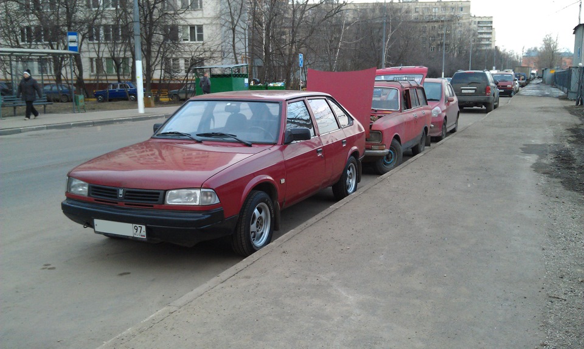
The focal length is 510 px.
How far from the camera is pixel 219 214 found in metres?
4.43

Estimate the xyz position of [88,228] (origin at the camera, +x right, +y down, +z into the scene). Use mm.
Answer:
(-2400, 642, 6012)

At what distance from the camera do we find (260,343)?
3.07 m

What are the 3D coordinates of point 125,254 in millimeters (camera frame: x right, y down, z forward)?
(-1688, 812, 5172)

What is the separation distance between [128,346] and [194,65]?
39.5m

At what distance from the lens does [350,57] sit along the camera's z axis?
2067 inches

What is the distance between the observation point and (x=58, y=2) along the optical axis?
33.7 m

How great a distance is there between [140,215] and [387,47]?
53088 mm

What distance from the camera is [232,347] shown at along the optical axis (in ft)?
9.95

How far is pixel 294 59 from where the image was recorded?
115 feet

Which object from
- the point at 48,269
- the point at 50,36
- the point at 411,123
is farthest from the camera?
the point at 50,36

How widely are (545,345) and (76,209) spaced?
3.99m

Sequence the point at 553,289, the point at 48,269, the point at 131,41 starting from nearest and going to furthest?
the point at 553,289
the point at 48,269
the point at 131,41

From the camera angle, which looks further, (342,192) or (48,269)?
(342,192)

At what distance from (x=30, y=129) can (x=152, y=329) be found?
16448mm

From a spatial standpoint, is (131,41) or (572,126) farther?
(131,41)

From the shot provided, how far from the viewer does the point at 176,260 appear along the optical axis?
5.04 metres

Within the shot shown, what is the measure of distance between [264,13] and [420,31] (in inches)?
1537

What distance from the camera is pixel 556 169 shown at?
8.83m

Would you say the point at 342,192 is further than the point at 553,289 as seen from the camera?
Yes

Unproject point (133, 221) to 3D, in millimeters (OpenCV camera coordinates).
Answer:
(-1384, 406, 4449)

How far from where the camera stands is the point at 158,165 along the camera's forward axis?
4.73 metres

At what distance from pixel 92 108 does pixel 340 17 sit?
24175mm
